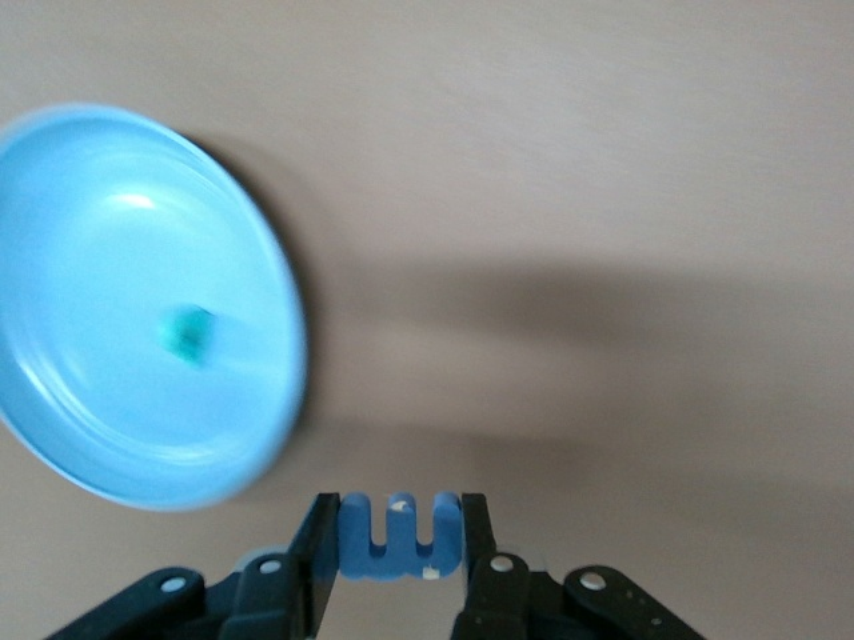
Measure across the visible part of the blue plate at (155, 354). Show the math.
Physical size ≈ 19.2 cm
Edge pixels: (153, 122), (153, 508)
Size in the image = 508 - 122 = 386 px
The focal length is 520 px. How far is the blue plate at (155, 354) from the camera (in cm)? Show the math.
Distance from the camera = focal length × physical size / size in the image = 520 × 19.2 / 386 = 25.9 cm
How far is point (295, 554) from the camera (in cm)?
12.2
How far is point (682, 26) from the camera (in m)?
0.189
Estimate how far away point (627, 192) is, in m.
0.206
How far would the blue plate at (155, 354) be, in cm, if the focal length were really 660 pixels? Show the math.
Distance from the camera = focal length × physical size / size in the image = 660 × 19.2 / 386 = 32.8 cm
